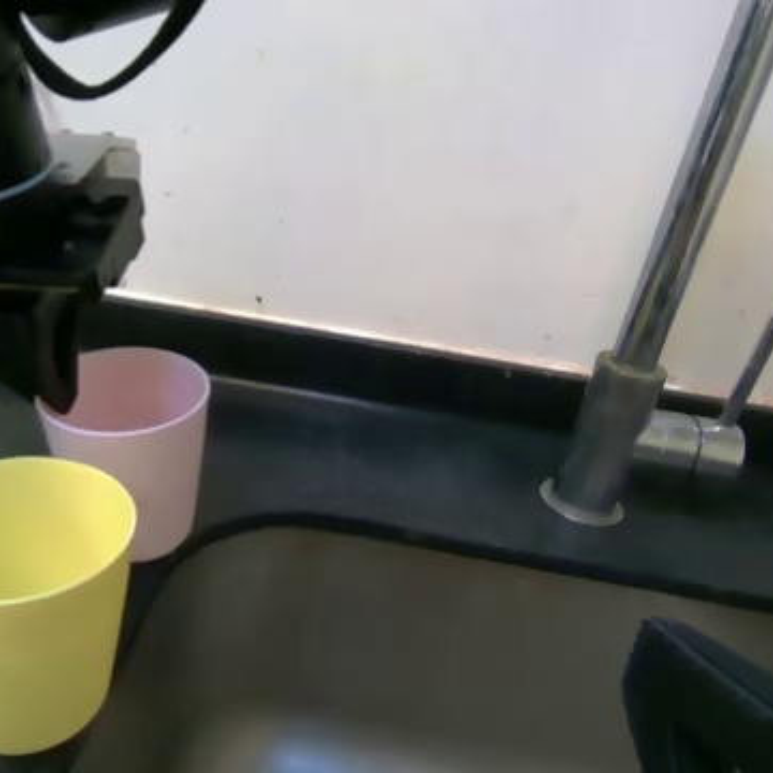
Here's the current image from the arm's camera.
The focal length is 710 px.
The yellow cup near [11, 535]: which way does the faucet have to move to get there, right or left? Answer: left
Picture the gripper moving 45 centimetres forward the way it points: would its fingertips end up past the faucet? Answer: yep
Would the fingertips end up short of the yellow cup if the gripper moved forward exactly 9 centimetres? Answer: yep
